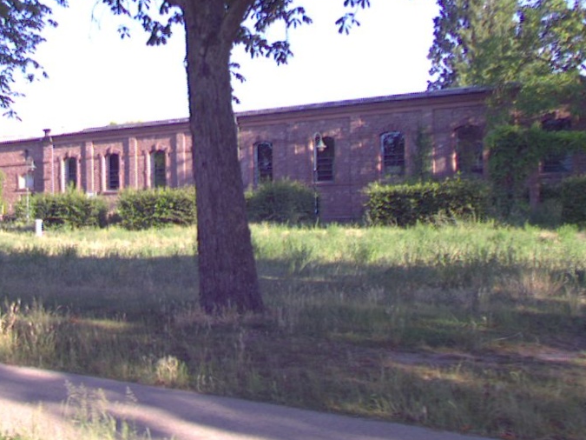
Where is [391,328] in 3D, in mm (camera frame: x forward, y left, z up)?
(8273, -862, -960)

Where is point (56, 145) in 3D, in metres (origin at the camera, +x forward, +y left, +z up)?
(63.00, 17.72, 5.39)

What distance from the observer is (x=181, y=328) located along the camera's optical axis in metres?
8.47

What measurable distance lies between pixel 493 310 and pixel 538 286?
1617mm

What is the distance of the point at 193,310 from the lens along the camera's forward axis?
9.22m

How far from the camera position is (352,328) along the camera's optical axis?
830 cm

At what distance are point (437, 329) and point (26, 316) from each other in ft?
14.1

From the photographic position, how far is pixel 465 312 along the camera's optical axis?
381 inches

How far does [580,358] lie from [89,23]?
25.9 ft

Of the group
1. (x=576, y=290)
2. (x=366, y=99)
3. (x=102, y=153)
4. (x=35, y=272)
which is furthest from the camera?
(x=102, y=153)

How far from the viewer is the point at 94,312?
970 cm

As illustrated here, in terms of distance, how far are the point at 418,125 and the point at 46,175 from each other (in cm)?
2934

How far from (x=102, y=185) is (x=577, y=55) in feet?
106

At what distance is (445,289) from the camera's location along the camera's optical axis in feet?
40.6

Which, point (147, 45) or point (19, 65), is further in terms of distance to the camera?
point (19, 65)

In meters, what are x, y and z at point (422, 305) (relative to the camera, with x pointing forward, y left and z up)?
(10.19, -1.40, -0.93)

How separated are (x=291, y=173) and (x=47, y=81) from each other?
35.3 meters

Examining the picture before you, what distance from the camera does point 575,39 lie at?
133 ft

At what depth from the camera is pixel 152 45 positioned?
33.1 ft

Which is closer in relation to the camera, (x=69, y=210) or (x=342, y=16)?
(x=342, y=16)

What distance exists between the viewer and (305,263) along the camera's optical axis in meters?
14.3

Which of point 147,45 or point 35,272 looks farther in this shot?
point 35,272

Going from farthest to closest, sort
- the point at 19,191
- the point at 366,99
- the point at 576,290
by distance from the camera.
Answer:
the point at 19,191 → the point at 366,99 → the point at 576,290
